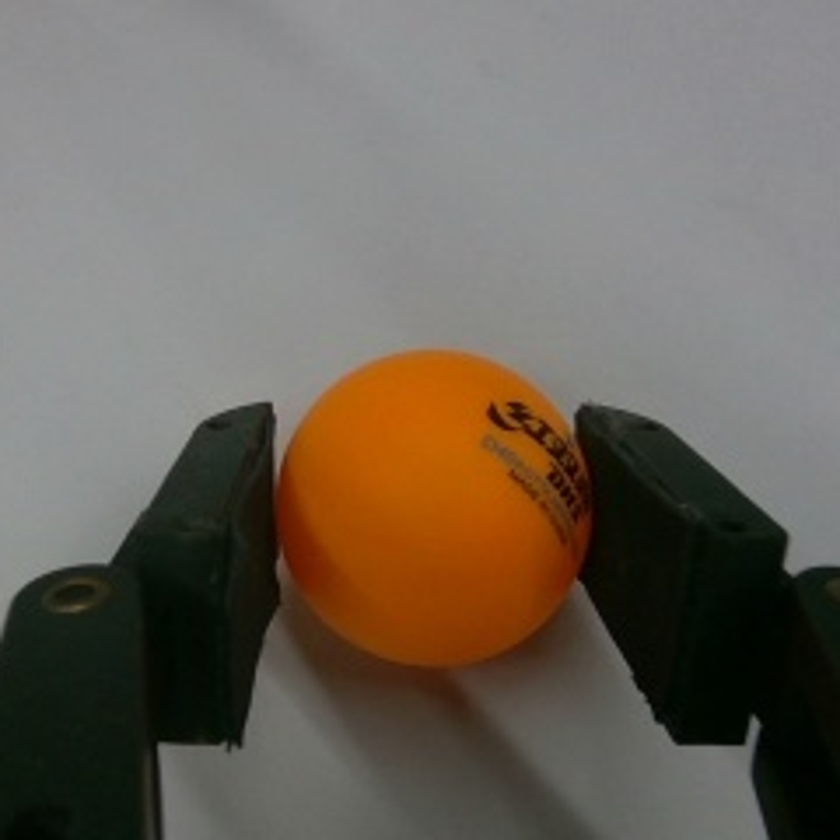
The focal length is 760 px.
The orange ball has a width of 34 millimetres.
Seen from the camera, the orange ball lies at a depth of 73 millimetres.
